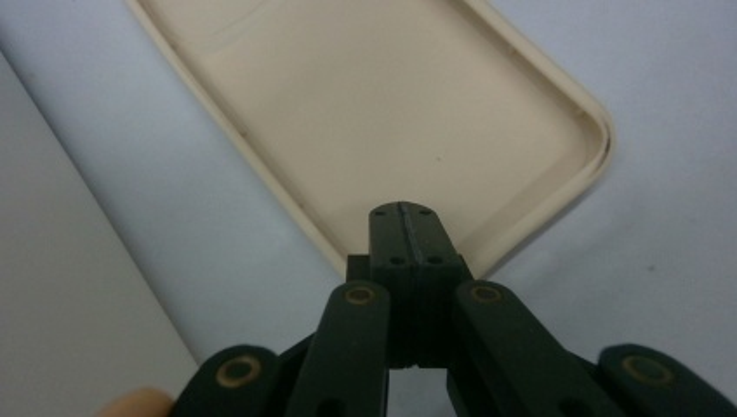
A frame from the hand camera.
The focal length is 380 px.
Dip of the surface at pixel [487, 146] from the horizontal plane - 1°
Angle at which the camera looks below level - 78°
